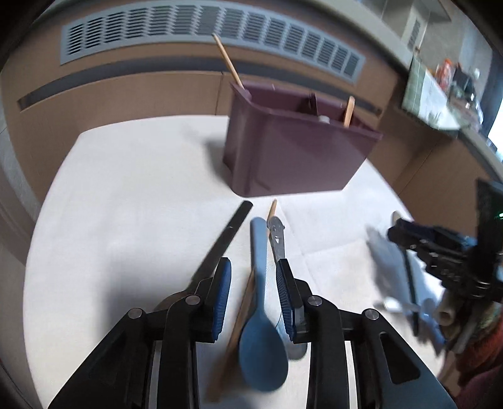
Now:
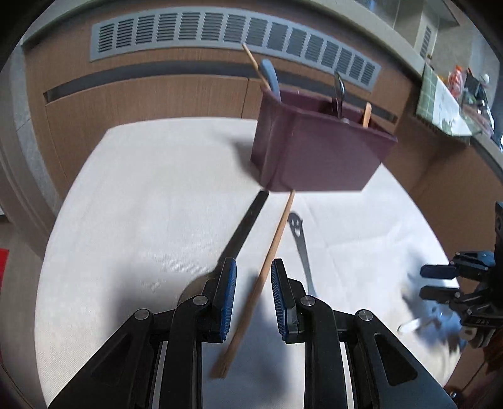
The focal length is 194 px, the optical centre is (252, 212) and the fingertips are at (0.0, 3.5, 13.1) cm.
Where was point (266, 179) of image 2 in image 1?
[239, 184]
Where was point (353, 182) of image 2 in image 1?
[333, 181]
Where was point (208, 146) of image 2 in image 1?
[179, 148]
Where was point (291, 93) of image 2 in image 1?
[265, 90]
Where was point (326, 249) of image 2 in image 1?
[303, 257]
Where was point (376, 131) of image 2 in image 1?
[358, 130]
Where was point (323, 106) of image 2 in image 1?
[299, 104]
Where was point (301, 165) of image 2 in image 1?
[275, 168]
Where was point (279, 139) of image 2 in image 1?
[250, 143]
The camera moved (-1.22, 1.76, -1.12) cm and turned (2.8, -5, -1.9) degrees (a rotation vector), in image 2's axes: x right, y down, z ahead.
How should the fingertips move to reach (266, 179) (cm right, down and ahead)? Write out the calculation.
Same point in image 1: (239, 184)
Lens distortion: small
With the camera's turn undone = (239, 184) rotated by (-2.8, 5, 1.9) degrees = (257, 194)
Disparity in y = 194 - 179 = 15 px
Pixels from centre = 194 - 212 = -18 px
Depth = (focal length * move down - pixels from centre * move ahead) / disparity = (194 * 1.76 - (-18) * (-1.12)) / 15 = (341.44 - 20.16) / 15 = 321.28 / 15 = 21.4 cm
Right of the camera = (x - centre x) * depth / focal length = (266 - 252) * 21.4 / 194 = 1.5 cm
Down from the camera = (y - centre y) * depth / focal length = (179 - 212) * 21.4 / 194 = -3.6 cm
Offset = (right, down, depth) - fingertips = (1.5, -3.6, 21.4) - (0.0, 3.5, 13.1) = (1.5, -7.1, 8.3) cm
Is that point where the fingertips would close? no
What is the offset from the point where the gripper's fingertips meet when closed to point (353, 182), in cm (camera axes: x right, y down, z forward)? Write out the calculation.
Same point in image 1: (333, 181)
Lens distortion: too large to triangulate
Depth ~ 24.7 cm
Right of the camera ~ 14.5 cm
Down from the camera ~ -4.4 cm
Offset = (right, down, depth) - fingertips = (14.5, -4.4, 24.7) - (0.0, 3.5, 13.1) = (14.5, -7.9, 11.6) cm
Is that point where the fingertips would close? no
